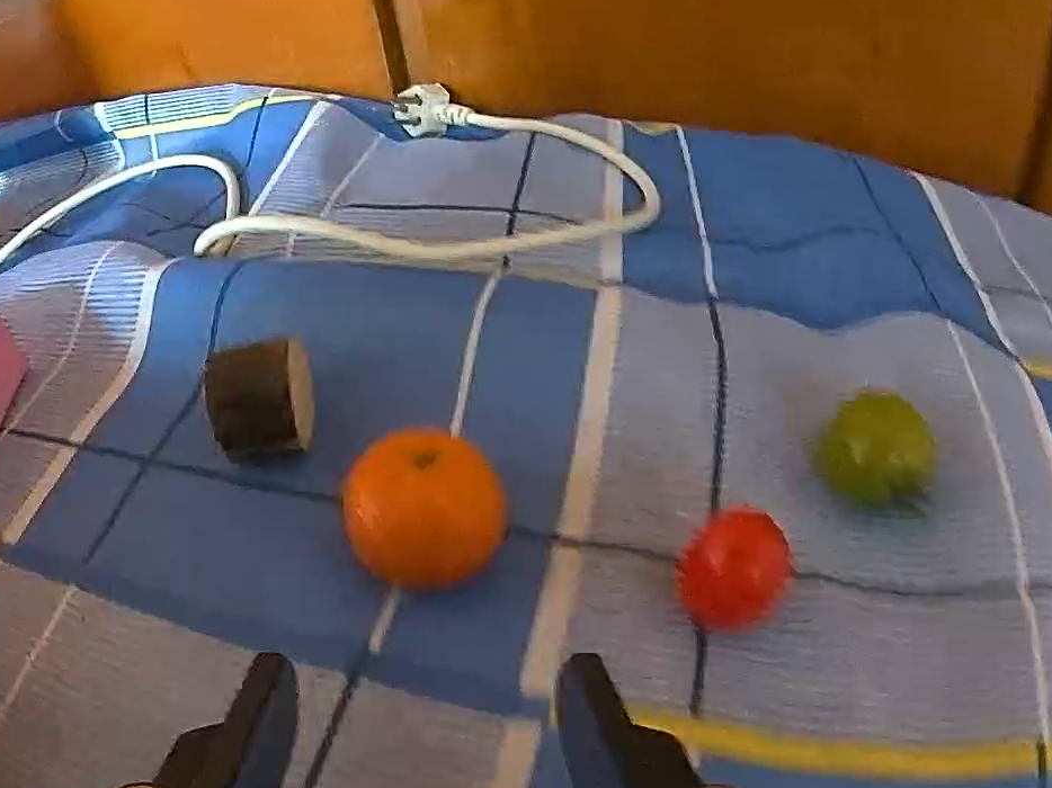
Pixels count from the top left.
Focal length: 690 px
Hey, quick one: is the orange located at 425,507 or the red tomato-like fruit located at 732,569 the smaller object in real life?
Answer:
red tomato-like fruit
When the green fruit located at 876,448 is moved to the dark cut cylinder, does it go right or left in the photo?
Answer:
left
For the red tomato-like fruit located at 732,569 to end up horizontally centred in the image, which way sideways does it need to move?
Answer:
left
